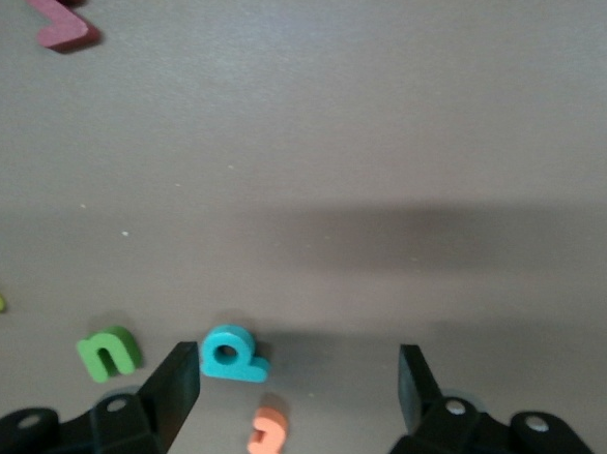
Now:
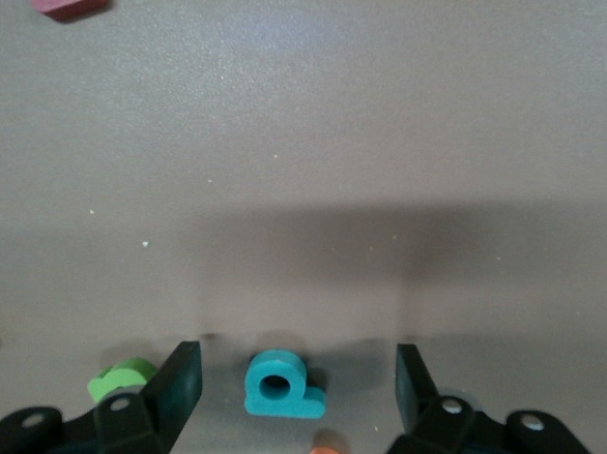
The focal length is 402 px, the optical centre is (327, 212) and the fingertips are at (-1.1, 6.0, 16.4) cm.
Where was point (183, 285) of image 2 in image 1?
[157, 269]
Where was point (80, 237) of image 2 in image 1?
[73, 226]
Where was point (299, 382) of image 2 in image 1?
[246, 352]
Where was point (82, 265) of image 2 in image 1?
[74, 248]
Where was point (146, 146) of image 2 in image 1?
[128, 154]
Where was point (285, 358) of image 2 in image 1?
[235, 331]
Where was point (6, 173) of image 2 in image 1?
[15, 172]
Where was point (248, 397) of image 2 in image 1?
[203, 361]
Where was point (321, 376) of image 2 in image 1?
[267, 348]
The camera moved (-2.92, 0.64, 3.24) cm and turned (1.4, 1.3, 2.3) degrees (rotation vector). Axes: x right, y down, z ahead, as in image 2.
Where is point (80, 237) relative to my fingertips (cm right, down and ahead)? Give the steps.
Same point in image 1: (73, 226)
Lens distortion: small
With the camera's turn undone = (73, 226) rotated by (-1.4, -1.3, -2.3) degrees = (61, 247)
Shift in x = 61 - 80 = -19 px
Pixels from centre = 61 - 327 = -266 px
Depth = (focal length · move right - pixels from centre · move ahead) / shift = (402 · (-2.92) - (-266) · 3.24) / (-19) = (-1173.84 - (-861.84)) / (-19) = -312 / (-19) = 16.4 cm
Right of the camera = (x - centre x) · depth / focal length = (80 - 327) · 16.4 / 402 = -10.1 cm
Down from the camera = (y - centre y) · depth / focal length = (237 - 212) · 16.4 / 402 = 1.0 cm
Offset = (right, down, depth) - fingertips = (-10.1, 1.0, 16.4) - (-1.1, 6.0, 16.4) = (-9.0, -5.0, 0.0) cm
Between the fingers? no
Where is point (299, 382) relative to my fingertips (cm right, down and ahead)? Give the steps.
Same point in image 1: (246, 352)
Lens distortion: small
With the camera's turn undone = (246, 352) rotated by (-1.4, -1.3, -2.3) degrees = (242, 367)
Shift in x = 242 - 299 = -57 px
Pixels from centre = 242 - 327 = -85 px
Depth = (focal length · move right - pixels from centre · move ahead) / shift = (402 · (-2.92) - (-85) · 3.24) / (-57) = (-1173.84 - (-275.4)) / (-57) = -898.44 / (-57) = 15.8 cm
Right of the camera = (x - centre x) · depth / focal length = (299 - 327) · 15.8 / 402 = -1.1 cm
Down from the camera = (y - centre y) · depth / focal length = (382 - 212) · 15.8 / 402 = 6.7 cm
Offset = (right, down, depth) - fingertips = (-1.1, 6.7, 15.8) - (-1.1, 6.0, 16.4) = (0.0, 0.7, -0.6) cm
Between the fingers? yes
